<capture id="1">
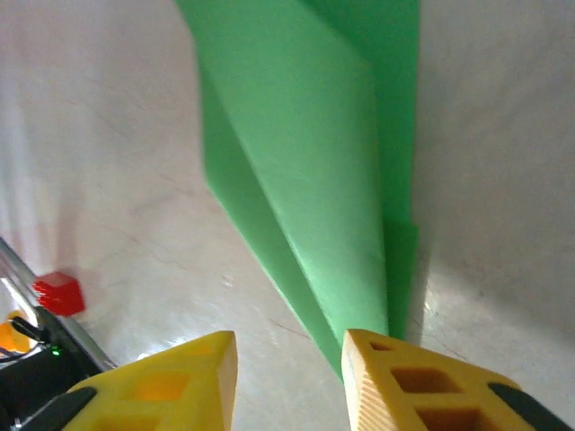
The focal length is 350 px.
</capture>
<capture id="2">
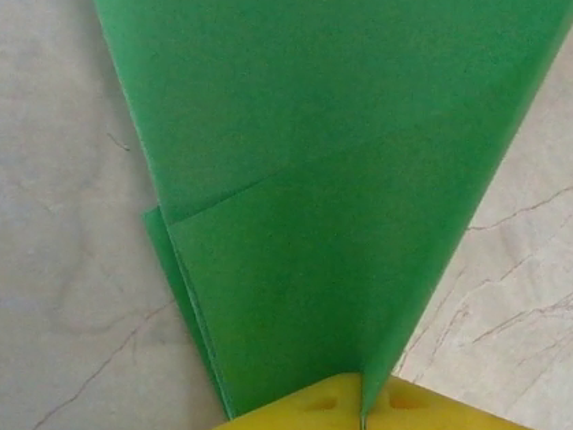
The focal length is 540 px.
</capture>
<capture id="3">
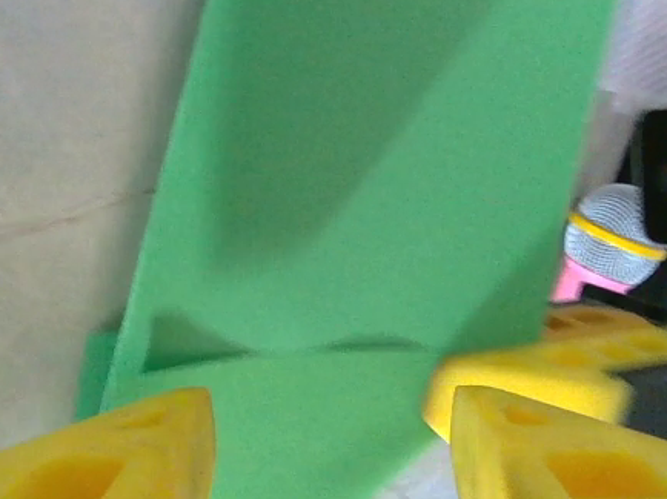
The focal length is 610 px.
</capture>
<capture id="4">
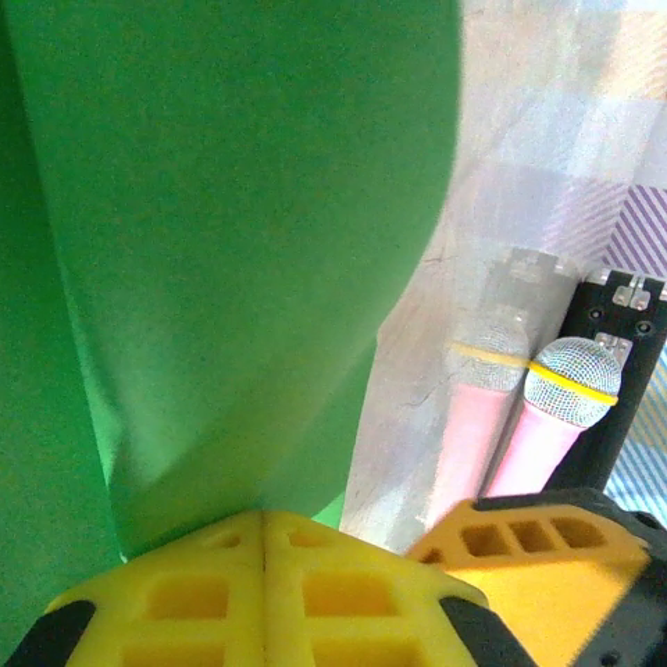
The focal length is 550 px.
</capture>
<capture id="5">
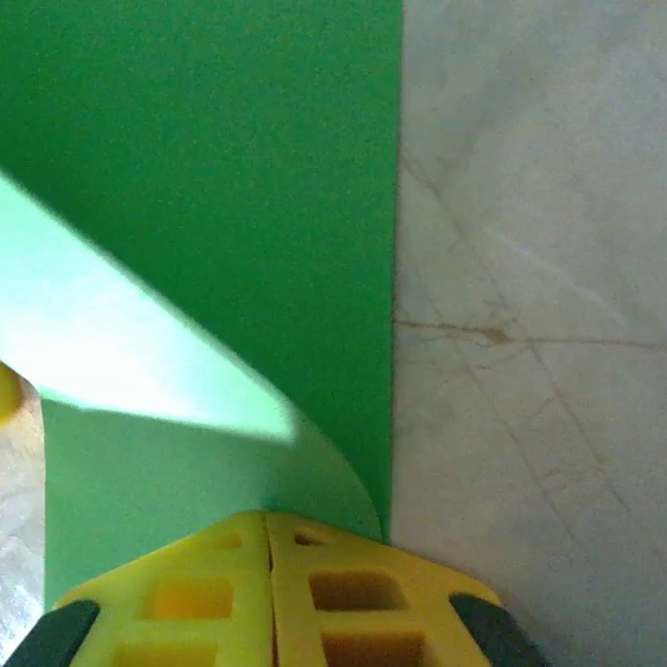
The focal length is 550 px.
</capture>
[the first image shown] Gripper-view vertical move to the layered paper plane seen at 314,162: up
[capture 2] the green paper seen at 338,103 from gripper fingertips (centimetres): 5.2
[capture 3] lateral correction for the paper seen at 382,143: right
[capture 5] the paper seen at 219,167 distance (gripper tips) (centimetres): 6.2
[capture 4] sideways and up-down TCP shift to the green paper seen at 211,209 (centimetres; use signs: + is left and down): (+0.6, -5.8)
